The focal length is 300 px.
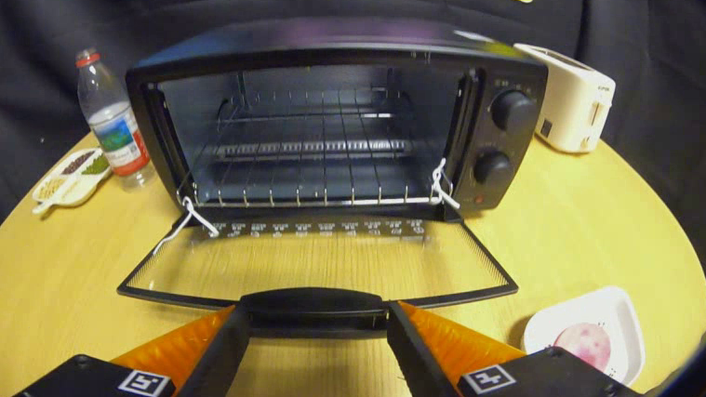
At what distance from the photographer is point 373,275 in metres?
0.269

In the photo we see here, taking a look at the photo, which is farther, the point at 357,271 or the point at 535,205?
the point at 535,205

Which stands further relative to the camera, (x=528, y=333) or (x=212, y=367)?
(x=528, y=333)

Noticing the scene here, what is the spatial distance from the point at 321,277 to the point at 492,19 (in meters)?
0.787

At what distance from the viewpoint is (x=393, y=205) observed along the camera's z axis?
0.894ft

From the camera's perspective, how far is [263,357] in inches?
7.72

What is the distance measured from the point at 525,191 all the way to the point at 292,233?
32.0 centimetres

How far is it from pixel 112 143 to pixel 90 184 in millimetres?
122

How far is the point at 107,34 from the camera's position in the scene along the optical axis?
1.329ft

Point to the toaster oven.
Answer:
(337, 117)

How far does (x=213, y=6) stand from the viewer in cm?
44.9

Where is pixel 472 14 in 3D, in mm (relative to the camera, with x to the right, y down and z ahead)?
(318, -510, 561)

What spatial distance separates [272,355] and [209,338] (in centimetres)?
12.1

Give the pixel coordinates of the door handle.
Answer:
(313, 307)

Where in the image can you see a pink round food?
[582,344]

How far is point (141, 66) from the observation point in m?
0.162

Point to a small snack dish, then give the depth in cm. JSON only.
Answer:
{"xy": [71, 176], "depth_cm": 35.2}

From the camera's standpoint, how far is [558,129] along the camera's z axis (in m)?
0.444

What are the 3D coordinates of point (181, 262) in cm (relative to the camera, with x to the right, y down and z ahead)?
(-17.1, 7.9, 26.4)

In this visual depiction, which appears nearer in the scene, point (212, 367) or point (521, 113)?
point (212, 367)

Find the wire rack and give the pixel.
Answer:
[303,157]

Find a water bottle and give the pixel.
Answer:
[113,120]

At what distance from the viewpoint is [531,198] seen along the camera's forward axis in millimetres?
361
